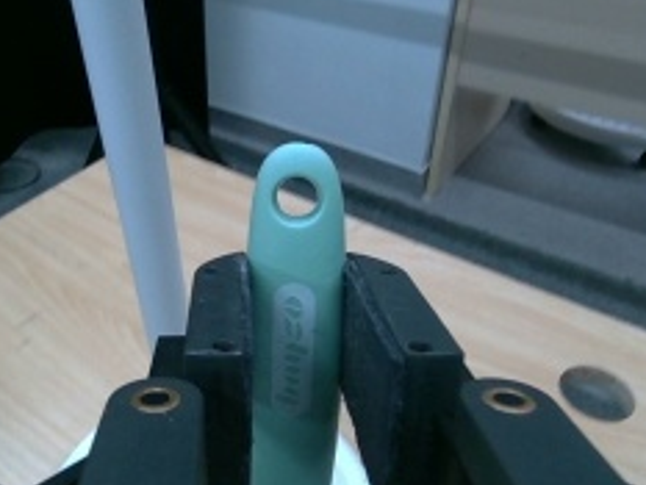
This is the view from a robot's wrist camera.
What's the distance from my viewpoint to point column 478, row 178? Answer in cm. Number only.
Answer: 178.8
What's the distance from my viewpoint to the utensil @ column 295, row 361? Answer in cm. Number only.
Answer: 10.8
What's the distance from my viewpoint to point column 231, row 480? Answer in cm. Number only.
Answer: 7.9
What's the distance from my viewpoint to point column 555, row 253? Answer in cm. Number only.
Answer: 153.6
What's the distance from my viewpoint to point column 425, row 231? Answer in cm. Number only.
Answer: 160.7
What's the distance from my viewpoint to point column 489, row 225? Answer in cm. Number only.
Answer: 161.2
